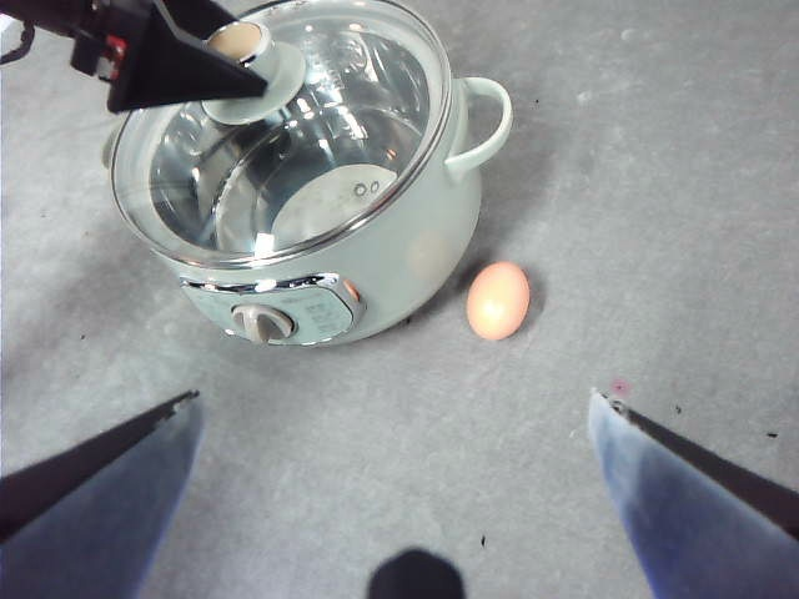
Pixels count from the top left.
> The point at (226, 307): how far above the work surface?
9.8 centimetres
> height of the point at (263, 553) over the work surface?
0.0 centimetres
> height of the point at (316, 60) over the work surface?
11.0 centimetres
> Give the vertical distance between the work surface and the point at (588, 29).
0.0 centimetres
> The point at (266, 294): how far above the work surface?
11.1 centimetres
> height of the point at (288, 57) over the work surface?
17.2 centimetres
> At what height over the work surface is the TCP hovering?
25.4 centimetres
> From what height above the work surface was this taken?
38.0 centimetres
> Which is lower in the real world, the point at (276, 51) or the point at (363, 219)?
The point at (363, 219)
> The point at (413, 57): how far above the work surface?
12.3 centimetres
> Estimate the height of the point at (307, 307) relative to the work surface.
9.2 centimetres
